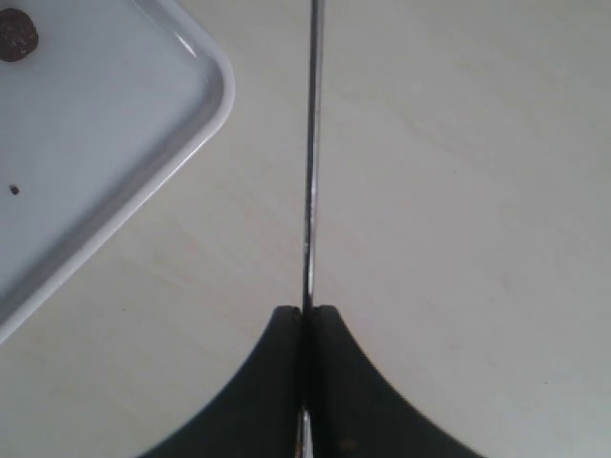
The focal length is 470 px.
The metal skewer at (311, 144) — depth? Report lengths in millimeters. No need to be exact.
256
Checking: how far is pixel (317, 260) from my camera right now? Report lengths in millimeters. No need to be exact.
254
does the camera sit more than 400 mm from pixel (209, 80)
No.
the depth at pixel (344, 42)? Report lengths in millimeters. No need to be exact.
259
Roughly how far is pixel (209, 80) from the metal skewer at (311, 144) in the actual scene? Report lengths in millimeters. No need to be exact.
65
